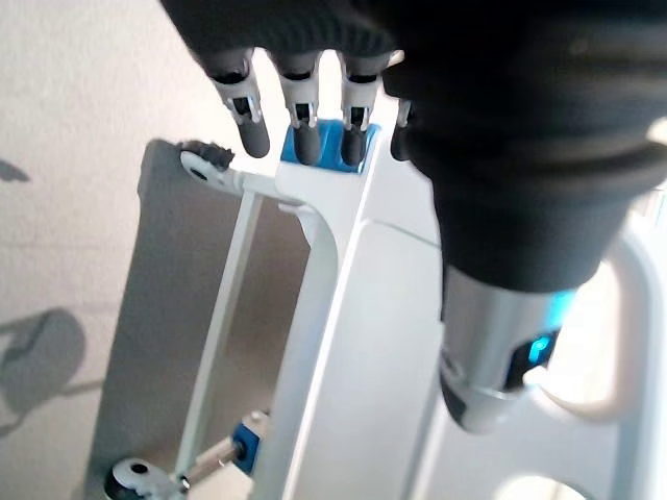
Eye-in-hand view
point [140, 21]/point [223, 49] farther from lens: point [140, 21]
point [54, 447] camera distance: 60.7 cm
farther of point [66, 402] and point [575, 99]: point [66, 402]
point [151, 339] depth: 72.1 cm
point [15, 476] z distance from camera: 56.1 cm
